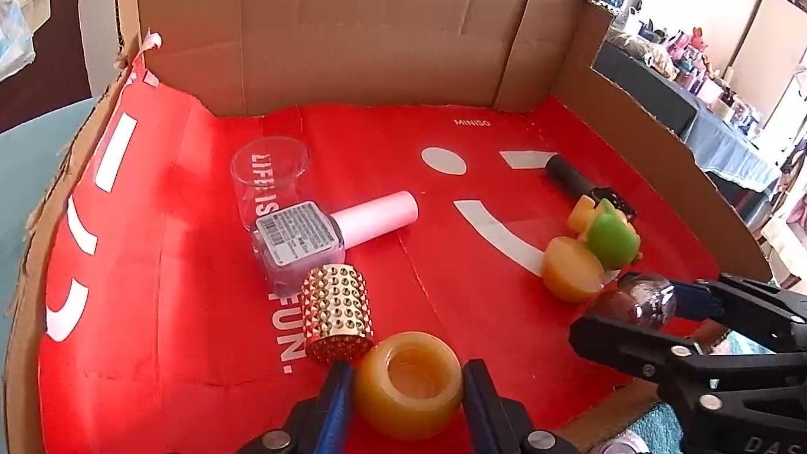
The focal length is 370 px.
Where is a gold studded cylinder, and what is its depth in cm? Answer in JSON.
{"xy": [337, 322], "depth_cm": 12.2}
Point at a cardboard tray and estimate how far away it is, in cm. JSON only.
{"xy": [362, 38], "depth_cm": 21.5}
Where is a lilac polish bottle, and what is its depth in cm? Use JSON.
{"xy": [321, 235], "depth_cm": 14.6}
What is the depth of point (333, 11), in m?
0.191
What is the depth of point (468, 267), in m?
0.179
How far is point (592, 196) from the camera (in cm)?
22.1
